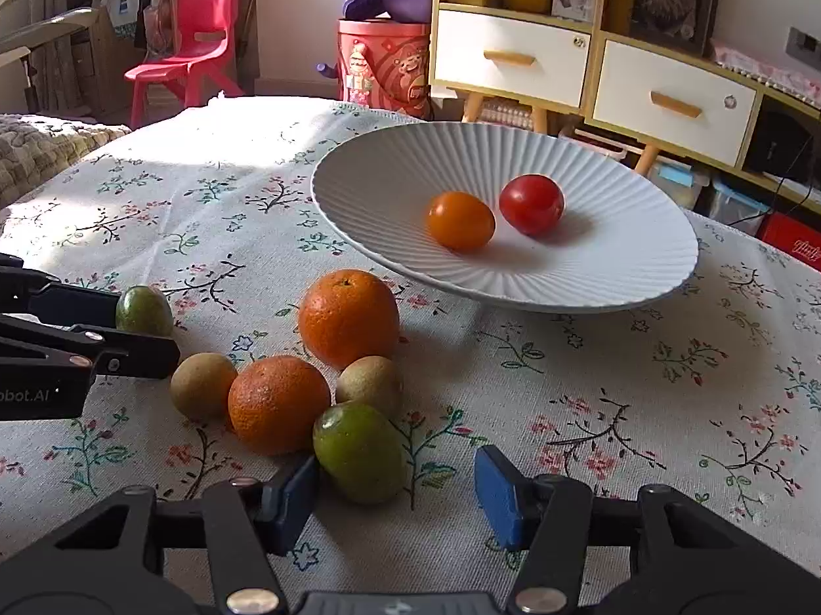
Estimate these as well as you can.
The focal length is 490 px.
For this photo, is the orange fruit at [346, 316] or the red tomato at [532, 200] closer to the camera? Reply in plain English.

That's the orange fruit.

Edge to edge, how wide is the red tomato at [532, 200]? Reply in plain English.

1.4 inches or so.

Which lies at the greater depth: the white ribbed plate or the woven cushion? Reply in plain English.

It would be the woven cushion.

